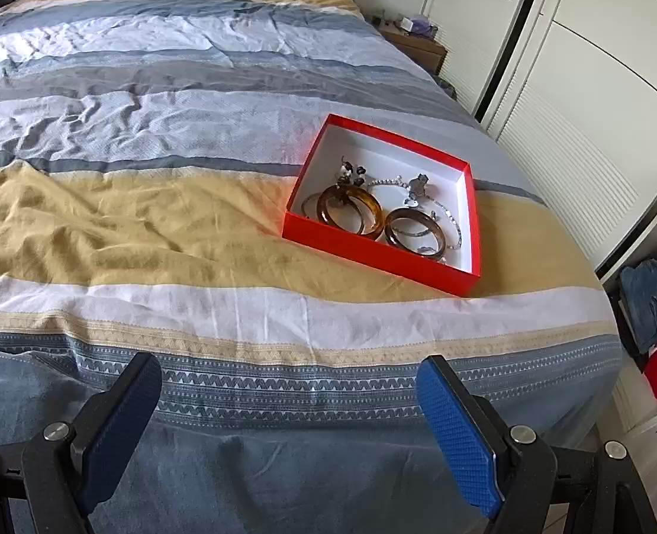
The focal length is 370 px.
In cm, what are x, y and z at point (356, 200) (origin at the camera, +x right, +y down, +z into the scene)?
(3.2, -7.7, 41.8)

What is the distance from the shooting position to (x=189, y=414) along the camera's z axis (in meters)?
0.230

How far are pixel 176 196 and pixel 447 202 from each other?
335 mm

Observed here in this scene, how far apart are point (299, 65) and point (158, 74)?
0.286 meters

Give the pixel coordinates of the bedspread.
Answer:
(116, 223)

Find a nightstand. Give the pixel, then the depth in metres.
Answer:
(418, 45), 1.611 metres

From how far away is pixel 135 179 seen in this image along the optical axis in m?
0.355

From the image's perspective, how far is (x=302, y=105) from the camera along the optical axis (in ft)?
1.735

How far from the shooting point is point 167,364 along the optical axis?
0.763 feet

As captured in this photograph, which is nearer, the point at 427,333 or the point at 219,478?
the point at 219,478

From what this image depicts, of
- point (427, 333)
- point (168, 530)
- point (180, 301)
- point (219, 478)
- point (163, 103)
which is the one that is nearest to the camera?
point (168, 530)

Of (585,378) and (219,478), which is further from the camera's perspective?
(585,378)

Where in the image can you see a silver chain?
[418,190]

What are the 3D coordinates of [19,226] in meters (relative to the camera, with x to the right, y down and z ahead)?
(-0.307, -0.039, 0.267)

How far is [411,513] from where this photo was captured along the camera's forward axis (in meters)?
0.215

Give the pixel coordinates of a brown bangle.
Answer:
[413,233]

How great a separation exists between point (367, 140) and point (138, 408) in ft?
1.499

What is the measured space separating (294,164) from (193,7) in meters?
0.925

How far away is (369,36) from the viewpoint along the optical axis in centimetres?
99.0

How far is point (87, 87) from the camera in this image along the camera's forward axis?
45.7 cm

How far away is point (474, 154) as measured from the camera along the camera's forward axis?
1.889 ft
